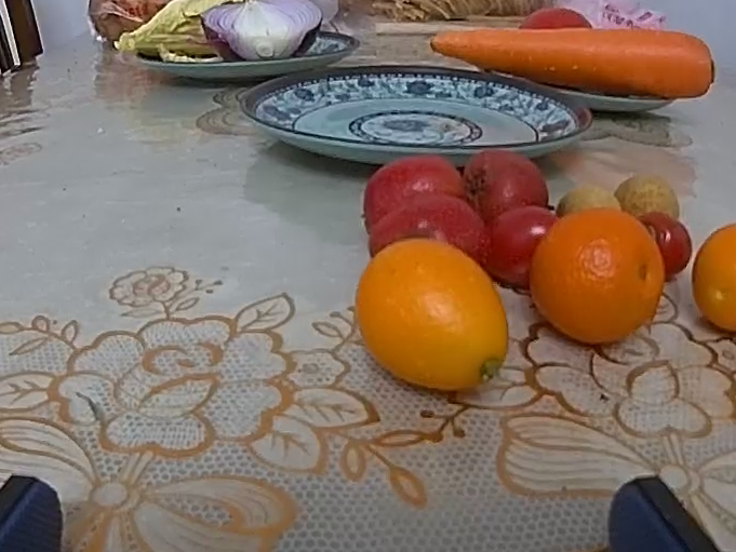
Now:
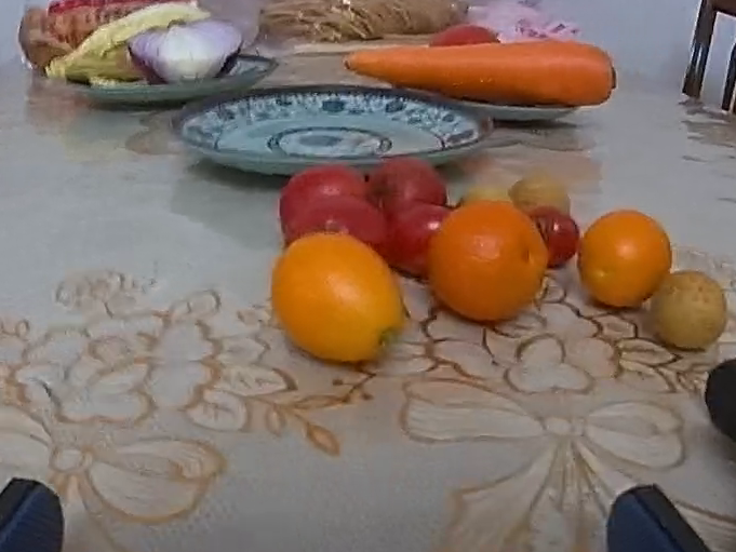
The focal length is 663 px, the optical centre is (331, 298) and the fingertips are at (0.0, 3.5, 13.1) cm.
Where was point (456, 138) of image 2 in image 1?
[551, 129]
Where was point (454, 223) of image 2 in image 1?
[563, 230]
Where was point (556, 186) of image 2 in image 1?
[665, 190]
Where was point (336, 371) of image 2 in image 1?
[425, 400]
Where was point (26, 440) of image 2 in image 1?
[64, 467]
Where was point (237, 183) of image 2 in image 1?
[315, 169]
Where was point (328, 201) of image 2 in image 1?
[420, 199]
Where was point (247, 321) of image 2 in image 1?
[323, 333]
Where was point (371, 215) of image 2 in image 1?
[467, 216]
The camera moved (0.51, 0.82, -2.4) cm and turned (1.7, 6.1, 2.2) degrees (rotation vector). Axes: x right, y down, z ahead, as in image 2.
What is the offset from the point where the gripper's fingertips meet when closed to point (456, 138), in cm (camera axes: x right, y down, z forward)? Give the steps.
Match in image 1: (551, 129)
Lens distortion: too large to triangulate
Depth ≈ 35.5 cm
Right of the camera ≈ 6.9 cm
Down from the camera ≈ -8.8 cm
From the fingertips = (right, down, depth) - fingertips = (6.9, -8.8, 35.5) - (0.0, 3.5, 13.1) = (6.9, -12.3, 22.4) cm
Between the fingers? no
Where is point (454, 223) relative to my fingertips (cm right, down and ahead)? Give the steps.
Match in image 1: (563, 230)
Lens distortion: too large to triangulate
Depth ≈ 18.9 cm
Right of the camera = (x - centre x) · depth / focal length = (454 - 331) · 18.9 / 663 = 3.5 cm
Down from the camera = (y - centre y) · depth / focal length = (223 - 298) · 18.9 / 663 = -2.1 cm
From the fingertips = (right, down, depth) - fingertips = (3.5, -2.1, 18.9) - (0.0, 3.5, 13.1) = (3.5, -5.6, 5.8) cm
Between the fingers? no
